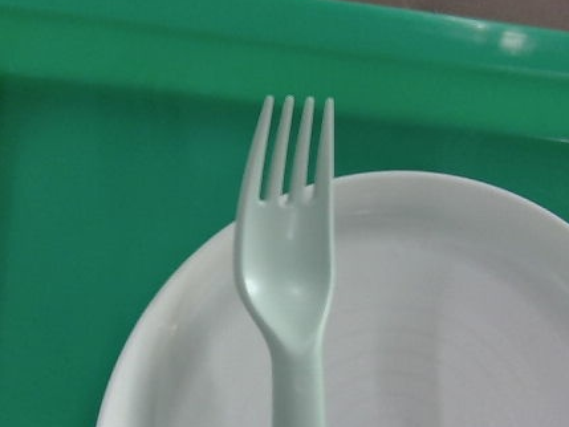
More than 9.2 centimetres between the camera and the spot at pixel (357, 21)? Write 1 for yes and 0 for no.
1
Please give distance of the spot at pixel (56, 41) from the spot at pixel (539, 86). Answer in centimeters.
14.5 centimetres
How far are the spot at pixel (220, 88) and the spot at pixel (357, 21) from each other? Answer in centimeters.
4.7 centimetres
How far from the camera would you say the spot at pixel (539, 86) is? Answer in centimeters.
19.1 centimetres
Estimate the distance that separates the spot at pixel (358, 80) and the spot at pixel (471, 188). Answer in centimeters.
4.8 centimetres
